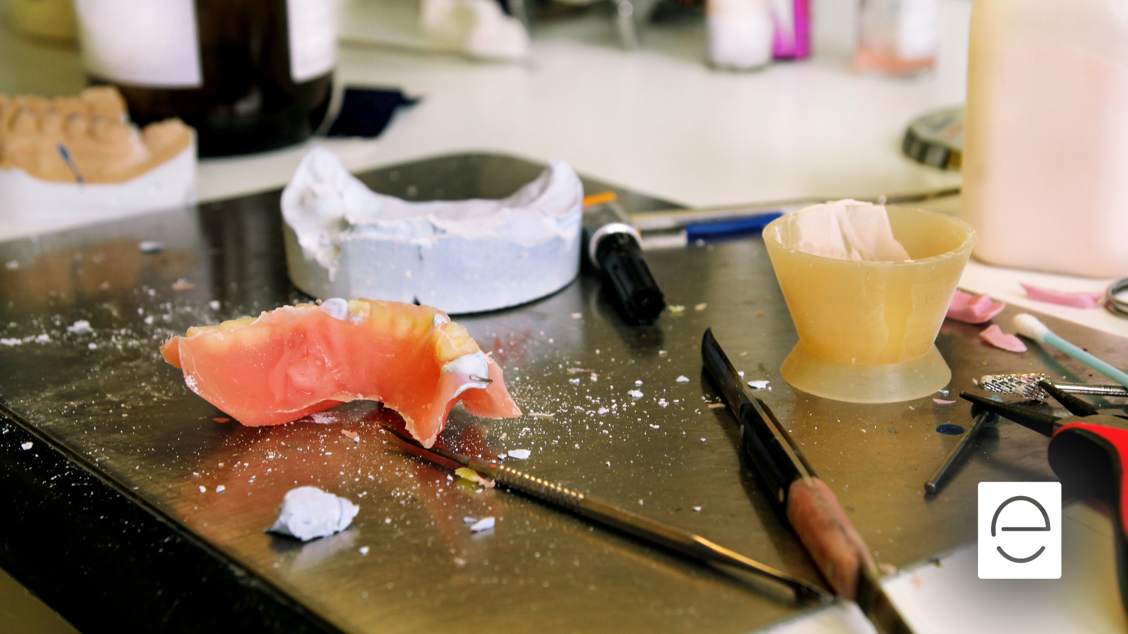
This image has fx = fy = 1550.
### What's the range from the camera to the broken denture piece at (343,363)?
Approximately 12.5 inches.

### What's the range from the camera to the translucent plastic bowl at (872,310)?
Approximately 12.2 inches.

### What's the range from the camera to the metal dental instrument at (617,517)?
Approximately 10.8 inches.

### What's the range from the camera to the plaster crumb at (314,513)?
Approximately 10.9 inches.

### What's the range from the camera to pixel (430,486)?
Approximately 11.5 inches.

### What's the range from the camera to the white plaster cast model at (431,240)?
Approximately 14.2 inches.

